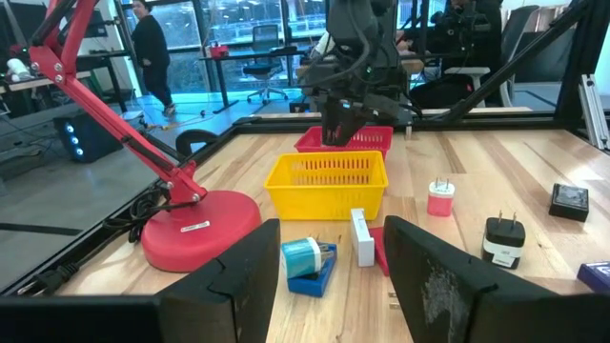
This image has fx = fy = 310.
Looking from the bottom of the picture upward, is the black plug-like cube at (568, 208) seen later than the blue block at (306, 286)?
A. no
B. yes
B
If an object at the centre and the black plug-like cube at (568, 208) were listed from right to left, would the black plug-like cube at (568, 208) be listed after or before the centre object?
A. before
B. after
A
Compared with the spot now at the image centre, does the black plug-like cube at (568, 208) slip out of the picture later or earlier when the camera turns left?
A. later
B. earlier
B
